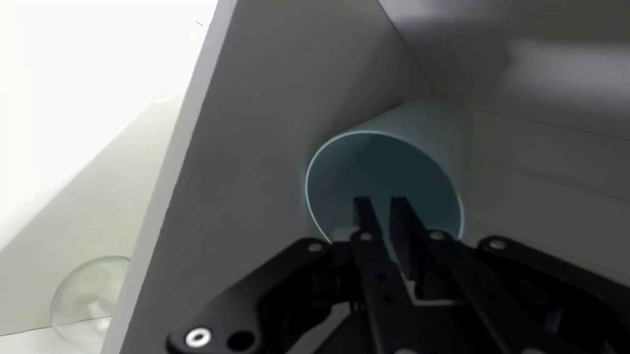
From where the picture was taken, point (11,307) is about 334 mm away.
When point (36,148) and point (250,234) are compared by distance to the camera, the closer is point (250,234).
The distance between the lens and point (197,198) is 149 mm.
Between point (181,155) and point (434,82), the more distant from the lens is point (434,82).
The segment joining point (434,82) and point (181,155) has a length of 253 mm.
